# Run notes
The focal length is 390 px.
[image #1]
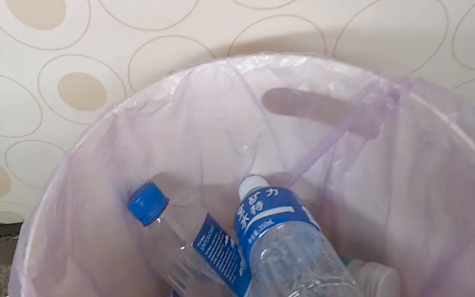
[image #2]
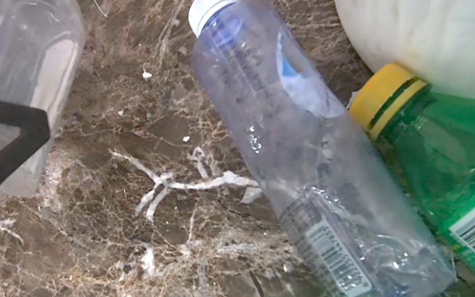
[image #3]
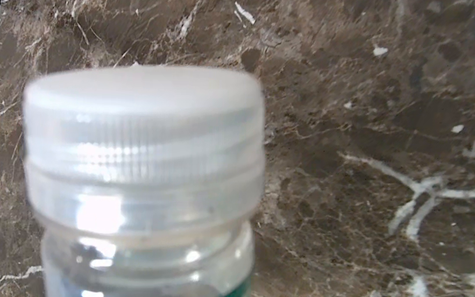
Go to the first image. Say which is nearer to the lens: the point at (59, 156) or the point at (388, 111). the point at (388, 111)
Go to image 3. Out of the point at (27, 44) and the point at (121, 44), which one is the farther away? the point at (27, 44)
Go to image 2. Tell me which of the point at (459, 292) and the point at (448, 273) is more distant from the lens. the point at (459, 292)
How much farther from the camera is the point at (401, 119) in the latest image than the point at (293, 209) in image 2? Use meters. 0.045 meters
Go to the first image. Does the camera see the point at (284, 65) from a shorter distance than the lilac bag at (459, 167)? no
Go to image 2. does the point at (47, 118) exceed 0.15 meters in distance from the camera yes
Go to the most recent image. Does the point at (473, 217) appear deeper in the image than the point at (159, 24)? no
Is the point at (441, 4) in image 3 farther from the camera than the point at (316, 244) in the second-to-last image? yes
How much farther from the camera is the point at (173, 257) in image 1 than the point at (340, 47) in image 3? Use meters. 0.073 meters
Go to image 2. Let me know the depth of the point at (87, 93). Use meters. 0.281 meters
